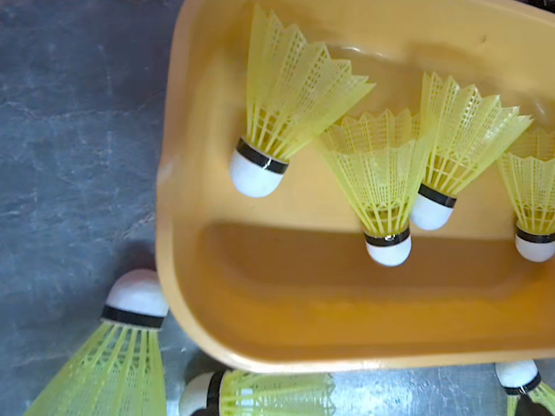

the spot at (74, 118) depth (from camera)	21.3cm.
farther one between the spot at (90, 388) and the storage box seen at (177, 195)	The spot at (90, 388).
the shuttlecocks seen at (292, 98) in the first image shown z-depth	17.5cm.
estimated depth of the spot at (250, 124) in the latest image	19.5cm.
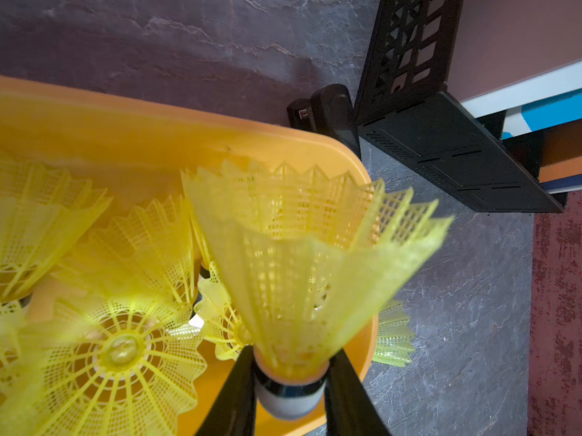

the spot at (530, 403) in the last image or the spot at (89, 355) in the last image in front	The spot at (89, 355) in the last image.
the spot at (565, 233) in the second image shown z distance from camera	46.2cm.
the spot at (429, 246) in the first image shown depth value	23.6cm.
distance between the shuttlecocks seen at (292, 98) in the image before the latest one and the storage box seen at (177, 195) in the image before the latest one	6.1cm.
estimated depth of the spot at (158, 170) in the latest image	15.7cm.
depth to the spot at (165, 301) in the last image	13.4cm.
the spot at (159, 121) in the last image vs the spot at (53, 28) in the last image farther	The spot at (53, 28) in the last image.
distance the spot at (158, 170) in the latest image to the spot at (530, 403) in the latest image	78.1cm.
